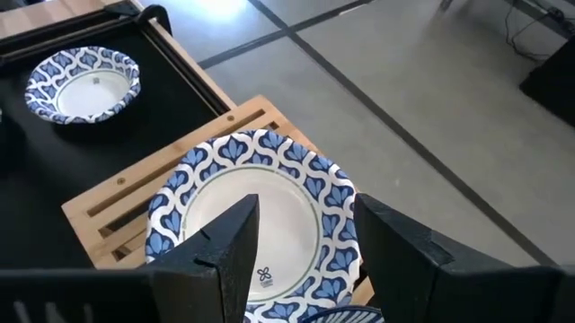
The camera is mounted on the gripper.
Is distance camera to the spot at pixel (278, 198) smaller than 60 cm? yes
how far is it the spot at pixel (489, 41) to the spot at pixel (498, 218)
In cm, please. 161.2 cm
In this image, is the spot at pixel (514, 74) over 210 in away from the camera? no
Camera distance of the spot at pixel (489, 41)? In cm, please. 234.9 cm
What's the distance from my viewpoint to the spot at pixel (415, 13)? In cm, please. 243.5 cm
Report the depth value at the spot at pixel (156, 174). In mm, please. 313 mm
